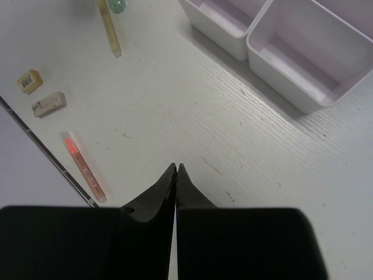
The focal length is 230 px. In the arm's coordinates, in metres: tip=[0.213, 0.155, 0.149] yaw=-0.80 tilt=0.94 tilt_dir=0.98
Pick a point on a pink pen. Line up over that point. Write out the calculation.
Pink pen: at (82, 163)
Spot straight below the gripper: (212, 160)
Error right in the image ≈ -0.190 m
Error up in the image ≈ -0.009 m
Image right, in the arm's axes = (cos(yaw), sin(yaw)) = (cos(-0.80), sin(-0.80)) = (0.697, -0.717)
Image up, in the arm's axes = (-sin(yaw), cos(yaw)) = (0.717, 0.697)
Move = error right * image right + error up * image up = -0.190 * (0.697, -0.717) + (-0.009) * (0.717, 0.697) = (-0.139, 0.130) m
Target = tip + move = (0.213, 0.155) + (-0.139, 0.130) = (0.074, 0.285) m
Length of the move = sqrt((-0.139)^2 + 0.130^2) = 0.190 m
Lined up before moving (within 0.02 m)? 0.190 >= 0.02, so no
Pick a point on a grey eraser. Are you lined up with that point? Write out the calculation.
Grey eraser: at (48, 104)
Spot straight below the gripper: (212, 160)
Error right in the image ≈ -0.244 m
Error up in the image ≈ 0.079 m
Image right, in the arm's axes = (cos(yaw), sin(yaw)) = (cos(-0.80), sin(-0.80)) = (0.697, -0.717)
Image up, in the arm's axes = (-sin(yaw), cos(yaw)) = (0.717, 0.697)
Move = error right * image right + error up * image up = -0.244 * (0.697, -0.717) + 0.079 * (0.717, 0.697) = (-0.113, 0.230) m
Target = tip + move = (0.213, 0.155) + (-0.113, 0.230) = (0.100, 0.385) m
Length of the move = sqrt((-0.113)^2 + 0.230^2) = 0.256 m
Lined up (within 0.02 m)? 0.256 >= 0.02, so no
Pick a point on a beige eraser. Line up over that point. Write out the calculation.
Beige eraser: at (29, 80)
Spot straight below the gripper: (212, 160)
Error right in the image ≈ -0.279 m
Error up in the image ≈ 0.116 m
Image right, in the arm's axes = (cos(yaw), sin(yaw)) = (cos(-0.80), sin(-0.80)) = (0.697, -0.717)
Image up, in the arm's axes = (-sin(yaw), cos(yaw)) = (0.717, 0.697)
Move = error right * image right + error up * image up = -0.279 * (0.697, -0.717) + 0.116 * (0.717, 0.697) = (-0.111, 0.281) m
Target = tip + move = (0.213, 0.155) + (-0.111, 0.281) = (0.102, 0.436) m
Length of the move = sqrt((-0.111)^2 + 0.281^2) = 0.302 m
Lined up before moving (within 0.02 m)? 0.302 >= 0.02, so no
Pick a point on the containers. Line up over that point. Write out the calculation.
Containers: at (279, 47)
Spot straight below the gripper: (212, 160)
Error right in the image ≈ 0.078 m
Error up in the image ≈ 0.128 m
Image right, in the arm's axes = (cos(yaw), sin(yaw)) = (cos(-0.80), sin(-0.80)) = (0.697, -0.717)
Image up, in the arm's axes = (-sin(yaw), cos(yaw)) = (0.717, 0.697)
Move = error right * image right + error up * image up = 0.078 * (0.697, -0.717) + 0.128 * (0.717, 0.697) = (0.146, 0.033) m
Target = tip + move = (0.213, 0.155) + (0.146, 0.033) = (0.359, 0.188) m
Length of the move = sqrt(0.146^2 + 0.033^2) = 0.150 m
Lined up before moving (within 0.02 m)? 0.150 >= 0.02, so no
